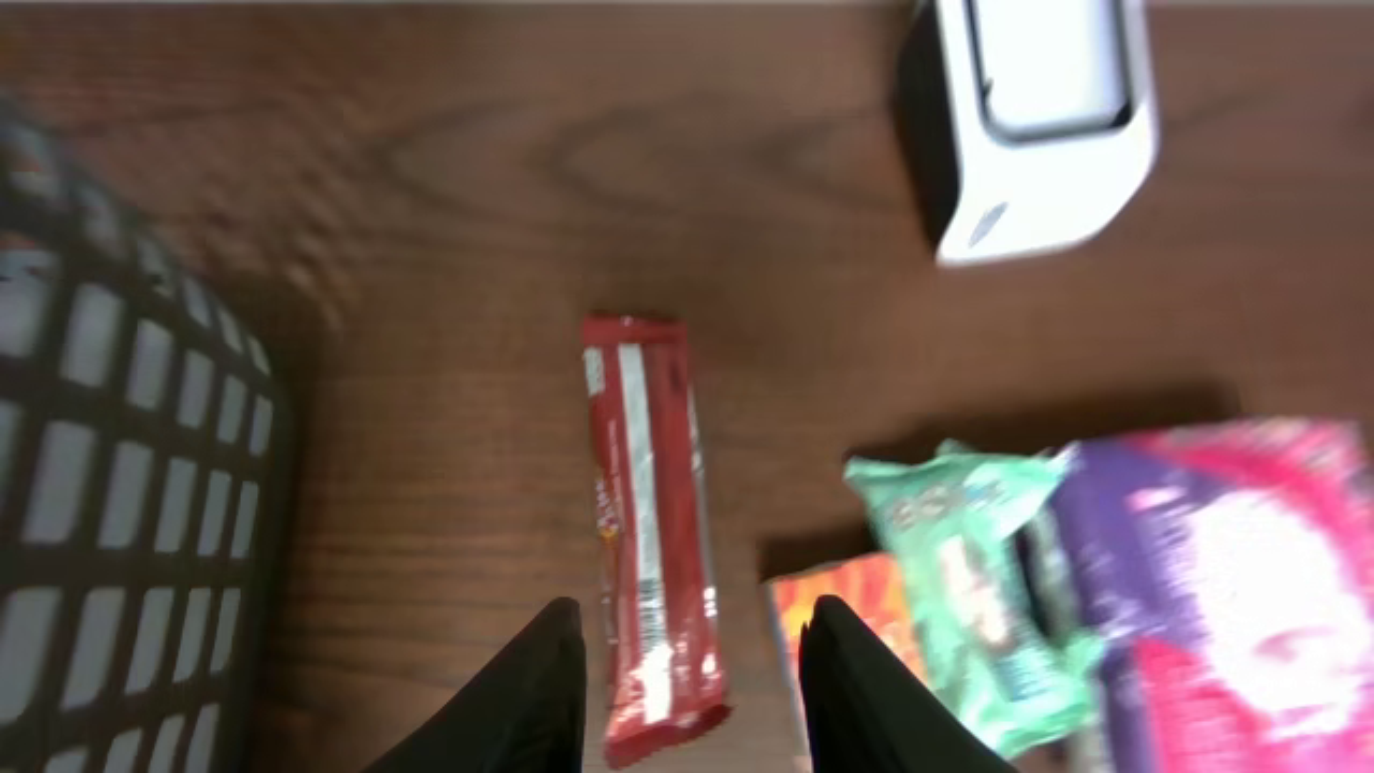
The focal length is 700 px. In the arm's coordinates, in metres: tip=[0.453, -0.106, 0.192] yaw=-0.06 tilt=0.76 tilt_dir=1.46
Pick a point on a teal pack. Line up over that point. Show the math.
Teal pack: at (952, 505)
Going straight down, the gripper lands at: (661, 617)
Gap right in the picture ≈ 0.109 m
Gap up in the picture ≈ 0.042 m
Picture right, in the arm's axes = (cos(yaw), sin(yaw)) = (cos(-0.06), sin(-0.06)) = (0.998, -0.060)
Picture up, in the arm's axes = (-sin(yaw), cos(yaw)) = (0.060, 0.998)
Move = gap right × picture right + gap up × picture up = 0.109 × (0.998, -0.060) + 0.042 × (0.060, 0.998) = (0.111, 0.035) m
New position = tip + move = (0.453, -0.106) + (0.111, 0.035) = (0.564, -0.071) m
Length of the move = √(0.111² + 0.035²) = 0.116 m
Already lined up (within 0.02 m)? 0.116 ≥ 0.02, so no
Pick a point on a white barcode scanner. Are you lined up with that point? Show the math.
White barcode scanner: at (1027, 121)
Going straight down, the gripper lands at: (661, 617)
Gap right in the picture ≈ 0.145 m
Gap up in the picture ≈ 0.197 m
Picture right, in the arm's axes = (cos(yaw), sin(yaw)) = (cos(-0.06), sin(-0.06)) = (0.998, -0.060)
Picture up, in the arm's axes = (-sin(yaw), cos(yaw)) = (0.060, 0.998)
Move = gap right × picture right + gap up × picture up = 0.145 × (0.998, -0.060) + 0.197 × (0.060, 0.998) = (0.157, 0.188) m
New position = tip + move = (0.453, -0.106) + (0.157, 0.188) = (0.610, 0.082) m
Length of the move = √(0.157² + 0.188²) = 0.245 m
Lined up (within 0.02 m)? 0.245 ≥ 0.02, so no
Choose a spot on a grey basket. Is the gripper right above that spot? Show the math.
Grey basket: at (144, 417)
Going straight down, the gripper lands at: (661, 617)
Gap right in the picture ≈ -0.146 m
Gap up in the picture ≈ 0.051 m
Picture right, in the arm's axes = (cos(yaw), sin(yaw)) = (cos(-0.06), sin(-0.06)) = (0.998, -0.060)
Picture up, in the arm's axes = (-sin(yaw), cos(yaw)) = (0.060, 0.998)
Move = gap right × picture right + gap up × picture up = -0.146 × (0.998, -0.060) + 0.051 × (0.060, 0.998) = (-0.143, 0.060) m
New position = tip + move = (0.453, -0.106) + (-0.143, 0.060) = (0.310, -0.046) m
Length of the move = √((-0.143)² + 0.060²) = 0.155 m
Lined up (within 0.02 m)? 0.155 ≥ 0.02, so no
